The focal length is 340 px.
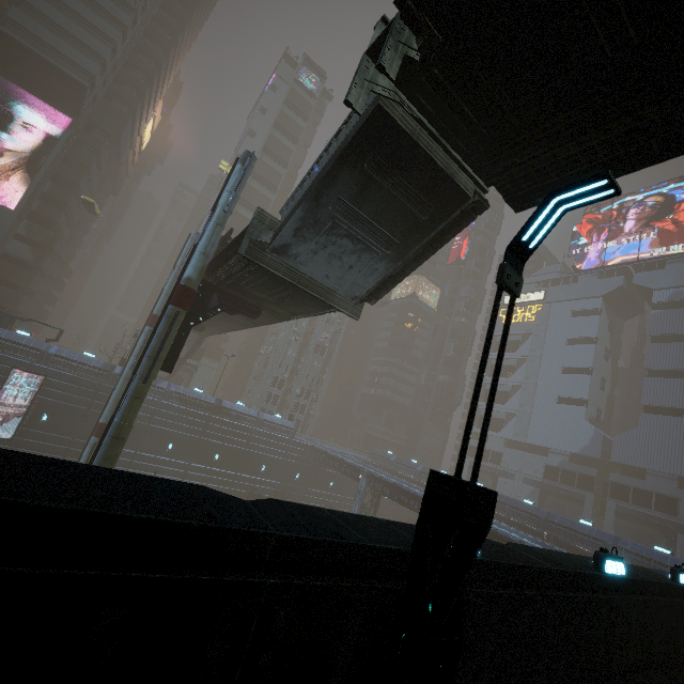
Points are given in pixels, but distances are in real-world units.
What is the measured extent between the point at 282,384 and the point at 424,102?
5746cm

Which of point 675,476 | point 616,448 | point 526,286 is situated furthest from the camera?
point 526,286

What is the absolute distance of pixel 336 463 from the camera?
44500mm

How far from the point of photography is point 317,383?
69125 millimetres

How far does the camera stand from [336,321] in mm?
70000

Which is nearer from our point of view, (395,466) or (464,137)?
(464,137)

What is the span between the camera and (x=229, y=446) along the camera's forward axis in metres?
43.7

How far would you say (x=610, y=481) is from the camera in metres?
53.8

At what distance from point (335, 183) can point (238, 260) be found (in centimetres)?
596

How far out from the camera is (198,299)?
672 inches

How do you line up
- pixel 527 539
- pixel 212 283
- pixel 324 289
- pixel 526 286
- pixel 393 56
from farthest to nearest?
pixel 526 286, pixel 527 539, pixel 212 283, pixel 324 289, pixel 393 56

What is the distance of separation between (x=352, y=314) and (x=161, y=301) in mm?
20537

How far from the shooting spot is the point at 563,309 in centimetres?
7056

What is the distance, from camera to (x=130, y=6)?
46250mm

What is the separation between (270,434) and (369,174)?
41.9 m

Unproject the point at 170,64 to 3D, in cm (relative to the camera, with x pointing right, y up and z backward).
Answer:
(-2911, 4706, -5803)

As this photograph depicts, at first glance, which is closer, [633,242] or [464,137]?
[464,137]

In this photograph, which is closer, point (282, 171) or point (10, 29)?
point (10, 29)

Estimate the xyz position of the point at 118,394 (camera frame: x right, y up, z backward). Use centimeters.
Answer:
(-1717, -406, -2622)

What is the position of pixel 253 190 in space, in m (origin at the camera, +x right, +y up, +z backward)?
(-16.53, 28.36, -64.12)

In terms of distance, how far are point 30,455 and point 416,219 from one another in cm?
1128

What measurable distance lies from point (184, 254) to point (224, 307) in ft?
47.1

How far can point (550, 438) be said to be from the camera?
62.8 meters
